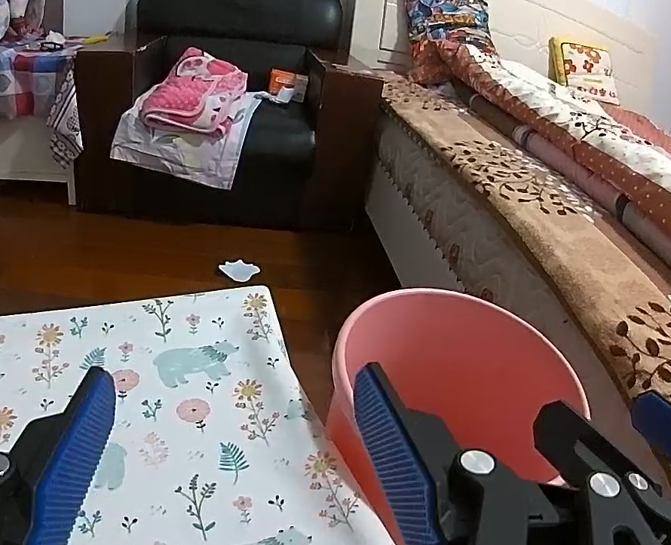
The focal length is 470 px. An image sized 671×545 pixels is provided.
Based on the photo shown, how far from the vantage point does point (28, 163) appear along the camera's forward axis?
128.3 cm

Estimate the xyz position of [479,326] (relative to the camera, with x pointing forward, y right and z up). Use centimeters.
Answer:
(44.2, 14.4, -5.2)

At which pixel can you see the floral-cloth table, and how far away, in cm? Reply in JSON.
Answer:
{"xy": [166, 498], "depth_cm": 24.8}

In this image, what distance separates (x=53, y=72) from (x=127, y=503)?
52.78 inches

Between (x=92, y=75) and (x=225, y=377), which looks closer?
(x=225, y=377)

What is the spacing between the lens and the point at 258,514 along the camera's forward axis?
256 millimetres

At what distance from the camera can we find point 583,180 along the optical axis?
89.4 centimetres

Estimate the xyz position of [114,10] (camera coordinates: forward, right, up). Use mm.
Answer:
(1523, -856, 1082)

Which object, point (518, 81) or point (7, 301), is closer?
point (7, 301)

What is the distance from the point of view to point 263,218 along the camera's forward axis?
4.773ft

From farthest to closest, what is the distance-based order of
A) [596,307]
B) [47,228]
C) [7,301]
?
[47,228] > [7,301] > [596,307]

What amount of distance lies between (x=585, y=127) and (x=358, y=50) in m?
1.13

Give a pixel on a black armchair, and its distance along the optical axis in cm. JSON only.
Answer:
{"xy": [233, 106], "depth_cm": 128.9}

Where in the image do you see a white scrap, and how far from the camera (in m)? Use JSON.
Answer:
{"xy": [240, 268], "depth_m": 1.300}

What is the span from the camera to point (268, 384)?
342 millimetres

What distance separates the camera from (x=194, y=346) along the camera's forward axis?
358 mm

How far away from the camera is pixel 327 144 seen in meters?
1.36

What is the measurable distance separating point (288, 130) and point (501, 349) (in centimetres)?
107.1

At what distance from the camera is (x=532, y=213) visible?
0.75m

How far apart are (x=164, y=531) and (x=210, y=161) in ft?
3.84
